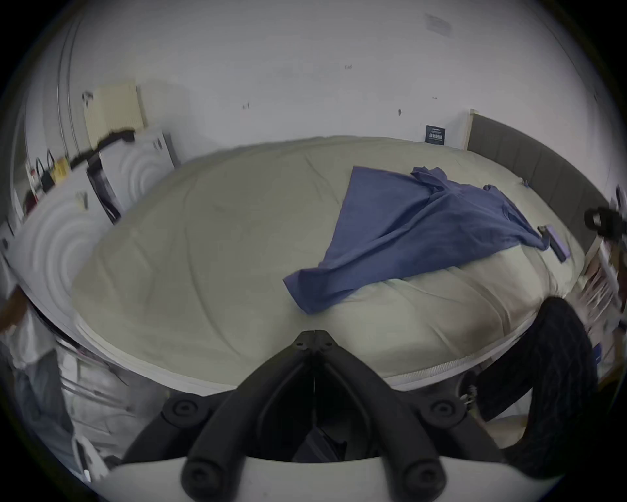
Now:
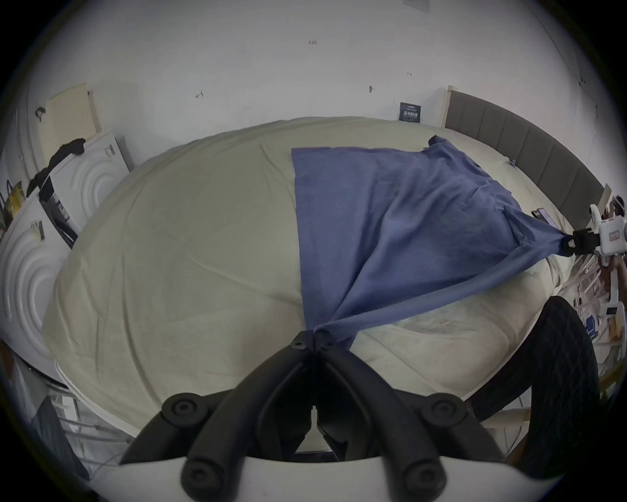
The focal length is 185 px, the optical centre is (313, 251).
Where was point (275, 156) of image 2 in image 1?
[319, 168]
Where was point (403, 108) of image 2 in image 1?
[429, 131]
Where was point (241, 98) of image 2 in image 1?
[284, 113]
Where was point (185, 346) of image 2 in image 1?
[252, 291]
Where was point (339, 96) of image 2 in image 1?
[372, 117]
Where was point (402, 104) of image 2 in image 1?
[428, 127]
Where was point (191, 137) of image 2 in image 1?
[236, 143]
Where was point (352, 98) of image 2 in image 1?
[383, 120]
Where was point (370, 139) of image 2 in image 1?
[398, 159]
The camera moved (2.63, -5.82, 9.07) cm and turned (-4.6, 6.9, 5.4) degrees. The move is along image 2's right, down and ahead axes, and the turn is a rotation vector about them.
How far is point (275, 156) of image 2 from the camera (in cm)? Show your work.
In image 1: (319, 168)
Lens distortion: too large to triangulate
Depth by eye ≈ 43.4 cm
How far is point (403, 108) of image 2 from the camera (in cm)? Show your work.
In image 1: (429, 131)
Lens distortion: too large to triangulate
Depth by eye ≈ 89.3 cm
